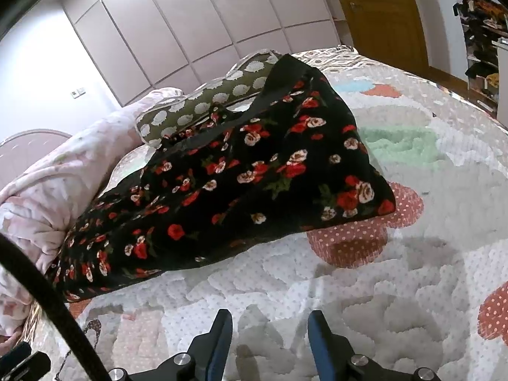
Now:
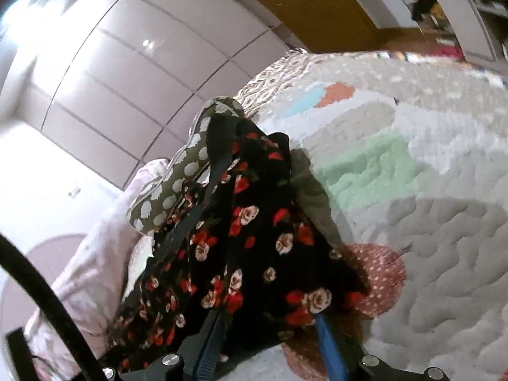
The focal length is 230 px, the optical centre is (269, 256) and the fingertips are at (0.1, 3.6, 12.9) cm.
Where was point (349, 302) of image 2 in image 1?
[383, 209]
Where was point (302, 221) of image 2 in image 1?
[360, 141]
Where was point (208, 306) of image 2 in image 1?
[244, 182]
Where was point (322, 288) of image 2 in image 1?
[370, 185]
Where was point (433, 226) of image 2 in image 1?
[445, 190]
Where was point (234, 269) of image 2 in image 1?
[297, 150]
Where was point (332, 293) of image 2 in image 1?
[375, 193]
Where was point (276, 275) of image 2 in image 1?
[341, 161]
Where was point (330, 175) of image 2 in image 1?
[370, 135]
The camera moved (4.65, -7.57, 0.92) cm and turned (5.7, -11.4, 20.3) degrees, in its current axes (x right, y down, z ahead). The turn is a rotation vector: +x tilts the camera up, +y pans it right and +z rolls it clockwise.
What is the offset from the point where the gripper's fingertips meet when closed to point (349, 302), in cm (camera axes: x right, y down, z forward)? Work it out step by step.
In image 1: (383, 209)
Lens distortion: too large to triangulate
Estimated depth ≈ 12.0 cm
Right of the camera ≈ 4.5 cm
Down from the camera ≈ 2.6 cm
From the fingertips = (right, down, depth) - fingertips = (4.5, 2.6, 12.0) - (0.1, 3.6, 12.9) = (4.4, -1.0, -0.9) cm
Between the fingers? maybe
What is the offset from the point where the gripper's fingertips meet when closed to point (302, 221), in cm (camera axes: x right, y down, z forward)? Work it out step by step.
In image 1: (360, 141)
Lens distortion: too large to triangulate
Estimated depth ≈ 13.6 cm
Right of the camera = (x - centre x) × depth / focal length = (302 - 269) × 13.6 / 230 = 2.0 cm
Down from the camera = (y - centre y) × depth / focal length = (221 - 256) × 13.6 / 230 = -2.1 cm
From the fingertips = (right, down, depth) - fingertips = (2.0, -2.1, 13.6) - (0.1, 3.6, 12.9) = (1.9, -5.7, 0.7) cm
Between the fingers? no
